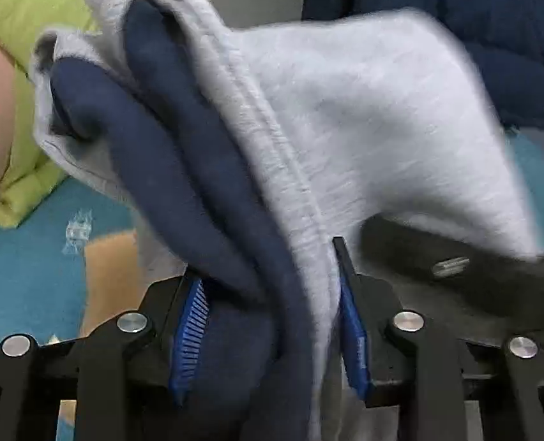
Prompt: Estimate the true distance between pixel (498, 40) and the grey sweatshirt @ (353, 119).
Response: 693 millimeters

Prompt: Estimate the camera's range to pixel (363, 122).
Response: 108 millimeters

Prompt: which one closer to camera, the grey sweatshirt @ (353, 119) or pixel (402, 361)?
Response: pixel (402, 361)

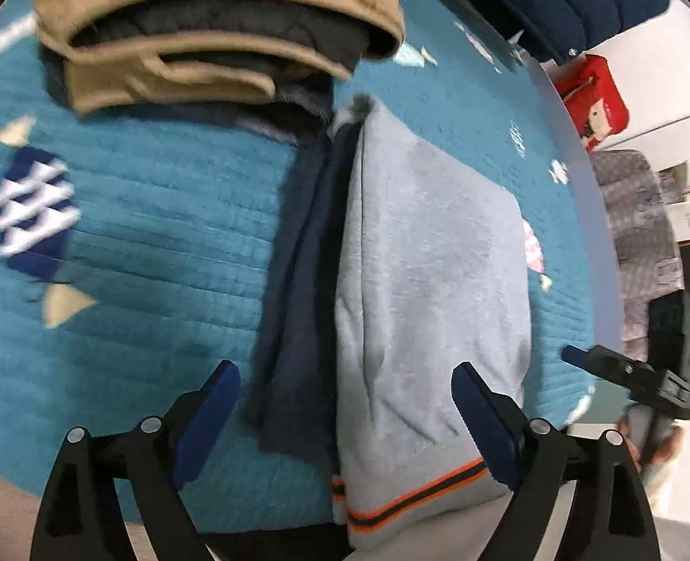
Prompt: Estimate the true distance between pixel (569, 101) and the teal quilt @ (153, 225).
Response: 1325 millimeters

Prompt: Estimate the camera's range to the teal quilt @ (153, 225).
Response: 139 millimeters

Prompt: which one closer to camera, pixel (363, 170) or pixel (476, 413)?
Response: pixel (476, 413)

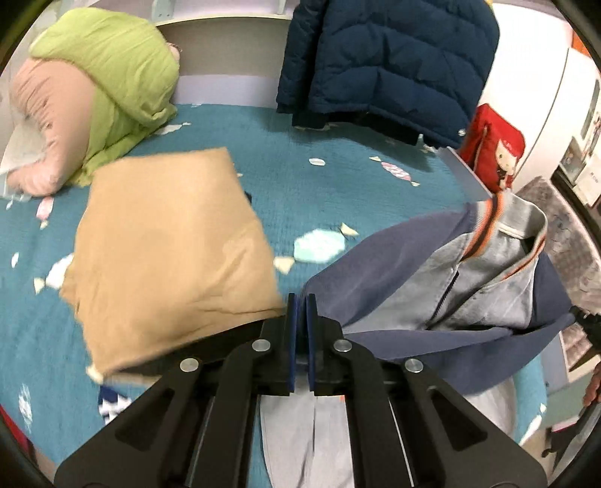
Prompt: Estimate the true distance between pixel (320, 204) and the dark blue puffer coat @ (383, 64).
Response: 429 millimeters

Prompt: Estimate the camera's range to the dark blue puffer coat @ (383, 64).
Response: 444 millimeters

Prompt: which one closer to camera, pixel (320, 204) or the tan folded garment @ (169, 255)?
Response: the tan folded garment @ (169, 255)

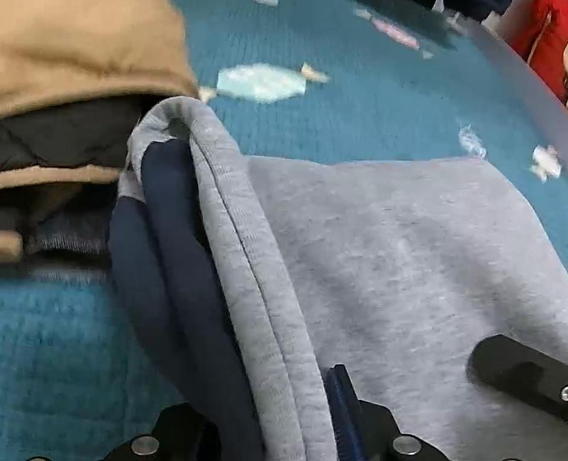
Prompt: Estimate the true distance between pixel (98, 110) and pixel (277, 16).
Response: 438 millimeters

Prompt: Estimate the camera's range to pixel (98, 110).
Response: 137 millimeters

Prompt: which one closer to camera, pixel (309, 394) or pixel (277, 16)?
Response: pixel (309, 394)

